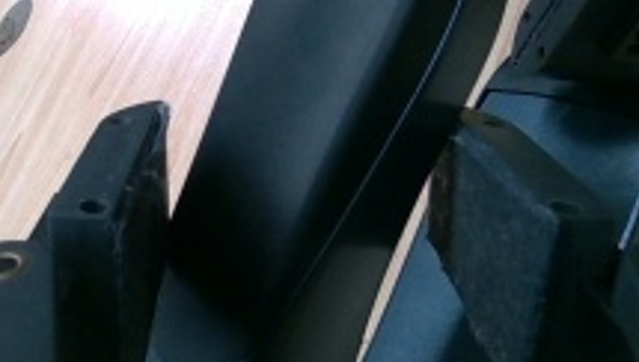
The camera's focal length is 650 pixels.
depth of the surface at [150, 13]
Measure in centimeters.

31.9 centimeters.

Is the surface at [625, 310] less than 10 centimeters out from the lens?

Yep.

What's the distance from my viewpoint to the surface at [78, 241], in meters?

0.069 meters.

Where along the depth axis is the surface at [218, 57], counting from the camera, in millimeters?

271 millimeters.

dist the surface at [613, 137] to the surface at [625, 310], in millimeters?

95 millimeters.

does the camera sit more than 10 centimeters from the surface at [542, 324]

Nope.

